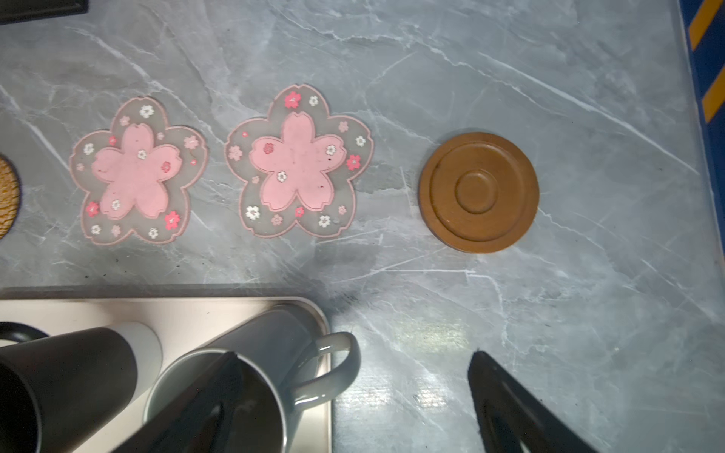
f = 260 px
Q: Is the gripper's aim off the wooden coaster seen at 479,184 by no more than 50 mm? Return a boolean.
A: False
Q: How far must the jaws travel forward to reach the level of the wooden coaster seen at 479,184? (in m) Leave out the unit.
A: 0.169
